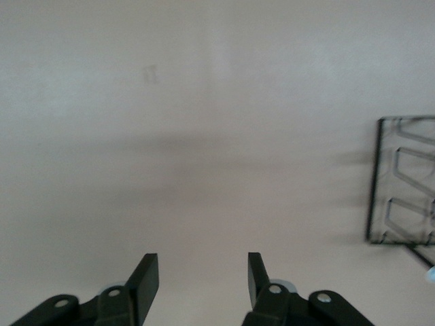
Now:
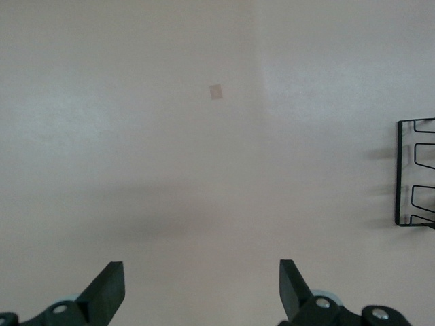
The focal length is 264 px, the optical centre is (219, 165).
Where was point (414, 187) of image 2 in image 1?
[391, 199]
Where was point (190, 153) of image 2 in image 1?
[126, 150]
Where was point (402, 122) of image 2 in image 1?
[383, 120]
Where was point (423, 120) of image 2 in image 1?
[410, 120]
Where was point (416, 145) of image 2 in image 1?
[399, 149]
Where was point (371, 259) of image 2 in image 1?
[334, 277]
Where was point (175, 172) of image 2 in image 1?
[109, 171]
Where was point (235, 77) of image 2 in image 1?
[176, 58]
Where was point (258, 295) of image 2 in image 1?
[207, 307]
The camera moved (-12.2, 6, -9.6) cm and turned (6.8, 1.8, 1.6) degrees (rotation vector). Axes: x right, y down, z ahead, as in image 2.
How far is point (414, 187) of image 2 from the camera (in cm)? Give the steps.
Same point in image 1: (391, 199)
Lens distortion: small
Corrected for the turn = (391, 199) rotated by (-6.8, -1.8, -1.6) degrees = (384, 226)
Parallax in y = 226 − 187 = 39 px
Pixels from centre = 226 − 165 = 61 px
Depth = (focal length × move down − pixels from centre × move ahead) / parallax = (264 × 6 − 61 × (-9.6)) / 39 = (1584 − (-585.6)) / 39 = 2169.6 / 39 = 55.6 cm
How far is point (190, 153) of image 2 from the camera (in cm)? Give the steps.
Same point in image 1: (126, 150)
Lens distortion: small
Corrected for the turn = (126, 150) rotated by (-6.8, -1.8, -1.6) degrees = (117, 184)
Parallax in x = 117 − 190 = -73 px
Pixels from centre = 117 − 219 = -102 px
Depth = (focal length × move right − pixels from centre × move ahead) / parallax = (264 × (-12.2) − (-102) × (-9.6)) / (-73) = (-3220.8 − 979.2) / (-73) = -4200 / (-73) = 57.5 cm
